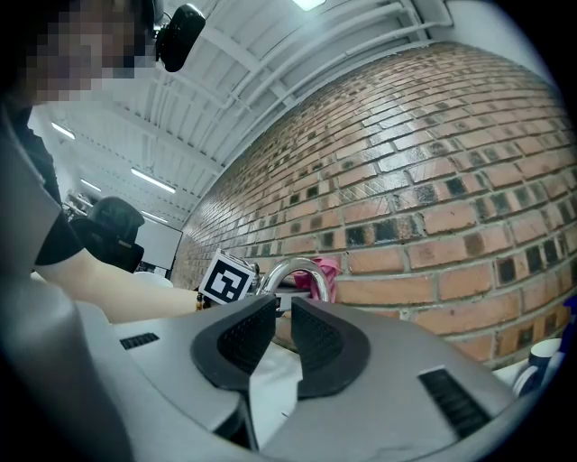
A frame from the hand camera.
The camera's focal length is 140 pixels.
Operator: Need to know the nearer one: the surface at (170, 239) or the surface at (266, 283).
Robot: the surface at (266, 283)
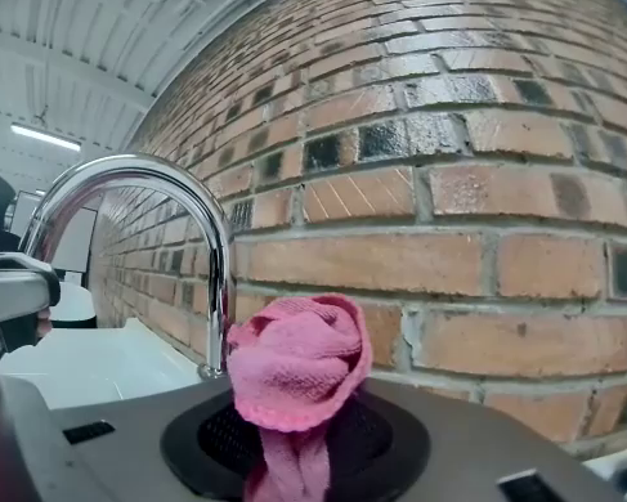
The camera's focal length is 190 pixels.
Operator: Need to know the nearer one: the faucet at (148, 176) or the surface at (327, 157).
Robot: the faucet at (148, 176)
